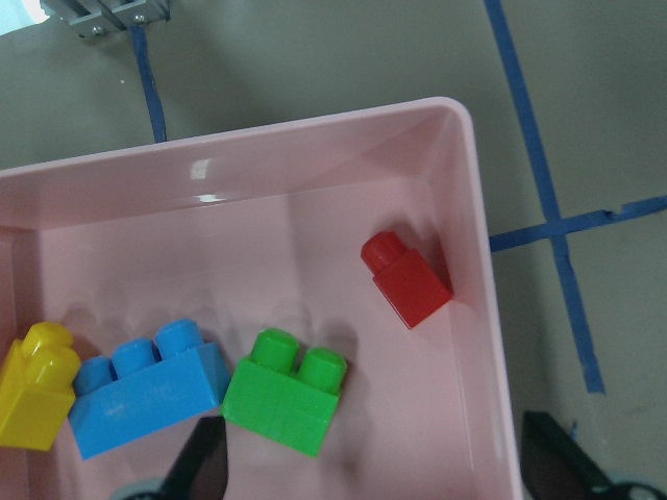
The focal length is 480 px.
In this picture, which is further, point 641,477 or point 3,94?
point 3,94

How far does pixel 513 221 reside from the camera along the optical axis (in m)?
0.307

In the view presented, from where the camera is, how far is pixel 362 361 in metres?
0.311

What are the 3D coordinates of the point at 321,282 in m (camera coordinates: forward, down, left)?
(0.318, 0.024, 0.012)

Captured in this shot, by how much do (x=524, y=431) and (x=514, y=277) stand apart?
0.175 metres

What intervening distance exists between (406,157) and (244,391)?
168mm

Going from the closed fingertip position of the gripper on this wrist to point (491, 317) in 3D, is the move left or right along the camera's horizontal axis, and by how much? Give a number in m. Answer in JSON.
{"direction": "right", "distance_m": 0.054}

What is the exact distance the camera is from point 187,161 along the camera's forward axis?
24.7cm

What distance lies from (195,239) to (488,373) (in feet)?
0.685

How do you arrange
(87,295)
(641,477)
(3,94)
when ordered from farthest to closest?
(3,94) > (87,295) > (641,477)

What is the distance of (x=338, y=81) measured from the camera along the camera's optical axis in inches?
12.93

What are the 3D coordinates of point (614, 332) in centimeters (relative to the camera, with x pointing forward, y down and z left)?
(29.5, 5.3, -16.9)

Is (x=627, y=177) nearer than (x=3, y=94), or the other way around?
(x=627, y=177)

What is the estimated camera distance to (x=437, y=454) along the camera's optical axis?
0.988ft

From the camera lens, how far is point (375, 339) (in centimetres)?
31.1

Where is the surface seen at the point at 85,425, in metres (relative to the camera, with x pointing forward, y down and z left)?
(0.297, 0.111, 0.157)

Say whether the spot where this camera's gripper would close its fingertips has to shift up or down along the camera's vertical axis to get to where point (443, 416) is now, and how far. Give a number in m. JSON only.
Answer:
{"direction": "down", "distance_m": 0.046}

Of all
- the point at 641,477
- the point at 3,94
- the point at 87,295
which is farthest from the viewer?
the point at 3,94

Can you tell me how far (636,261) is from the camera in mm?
297

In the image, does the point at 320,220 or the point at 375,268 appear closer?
the point at 375,268

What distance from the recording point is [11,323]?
0.338 metres

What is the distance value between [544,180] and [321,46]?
174mm

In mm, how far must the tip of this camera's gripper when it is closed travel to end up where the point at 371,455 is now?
164

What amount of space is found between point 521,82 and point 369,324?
186mm

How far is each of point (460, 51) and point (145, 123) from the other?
224 millimetres

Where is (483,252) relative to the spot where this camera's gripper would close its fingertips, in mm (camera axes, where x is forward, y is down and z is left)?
(49, -58, -51)

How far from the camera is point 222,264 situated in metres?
0.327
